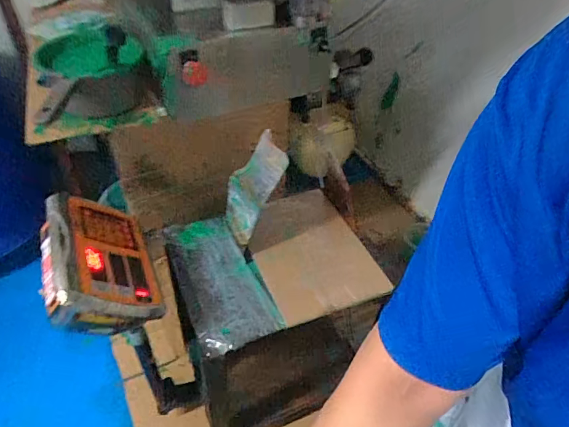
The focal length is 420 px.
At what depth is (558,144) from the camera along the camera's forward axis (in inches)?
7.61

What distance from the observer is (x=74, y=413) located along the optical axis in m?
1.069

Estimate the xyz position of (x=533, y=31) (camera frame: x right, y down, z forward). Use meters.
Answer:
(0.674, -0.495, 1.142)

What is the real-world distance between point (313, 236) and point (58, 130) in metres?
0.518

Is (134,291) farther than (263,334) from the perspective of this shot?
No

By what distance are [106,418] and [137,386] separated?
0.104 m

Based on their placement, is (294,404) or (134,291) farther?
(294,404)

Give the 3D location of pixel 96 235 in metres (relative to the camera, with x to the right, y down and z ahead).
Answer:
(-0.299, 0.036, 0.667)

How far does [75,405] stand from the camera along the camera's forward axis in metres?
1.074

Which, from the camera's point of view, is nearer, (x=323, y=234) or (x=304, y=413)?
(x=323, y=234)

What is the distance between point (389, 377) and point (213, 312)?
0.496 meters

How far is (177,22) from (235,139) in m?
0.293

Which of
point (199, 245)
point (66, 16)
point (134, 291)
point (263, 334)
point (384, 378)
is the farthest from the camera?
point (66, 16)

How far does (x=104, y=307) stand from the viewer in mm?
574

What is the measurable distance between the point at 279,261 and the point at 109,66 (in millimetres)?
461

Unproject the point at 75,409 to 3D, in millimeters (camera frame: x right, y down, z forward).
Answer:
(-532, 497, 1072)

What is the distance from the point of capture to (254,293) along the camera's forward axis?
79.1cm

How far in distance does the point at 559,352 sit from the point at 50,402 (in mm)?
1182

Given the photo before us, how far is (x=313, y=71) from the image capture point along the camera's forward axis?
37.31 inches

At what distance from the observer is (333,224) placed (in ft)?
3.098

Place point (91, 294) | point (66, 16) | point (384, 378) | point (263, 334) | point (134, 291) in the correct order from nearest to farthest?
point (384, 378) < point (91, 294) < point (134, 291) < point (263, 334) < point (66, 16)

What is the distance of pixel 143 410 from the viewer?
1.112 metres

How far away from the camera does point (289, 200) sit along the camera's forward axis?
37.24 inches
